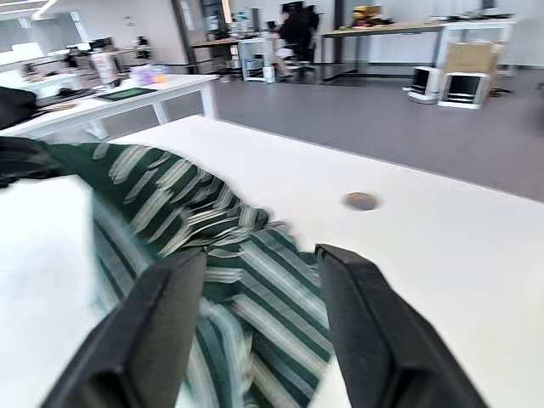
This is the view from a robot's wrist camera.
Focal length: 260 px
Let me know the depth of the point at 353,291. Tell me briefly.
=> From the lens, the point at 353,291 is about 68 millimeters away.
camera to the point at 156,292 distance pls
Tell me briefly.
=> Seen from the camera, the point at 156,292 lies at a depth of 66 millimeters.
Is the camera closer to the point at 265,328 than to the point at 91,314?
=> Yes
